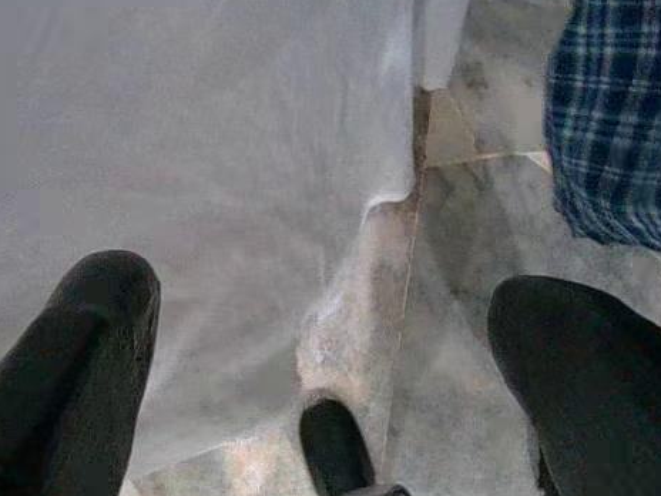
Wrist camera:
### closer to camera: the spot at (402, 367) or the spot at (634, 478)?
the spot at (634, 478)

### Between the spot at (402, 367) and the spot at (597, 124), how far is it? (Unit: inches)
16.3 inches

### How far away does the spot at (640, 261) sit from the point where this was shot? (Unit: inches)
26.9 inches

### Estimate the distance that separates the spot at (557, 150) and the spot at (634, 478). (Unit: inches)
10.5 inches

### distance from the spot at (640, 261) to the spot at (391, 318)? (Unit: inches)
11.7 inches

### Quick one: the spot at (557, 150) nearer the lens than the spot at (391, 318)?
yes

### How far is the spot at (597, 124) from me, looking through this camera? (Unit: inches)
11.2 inches

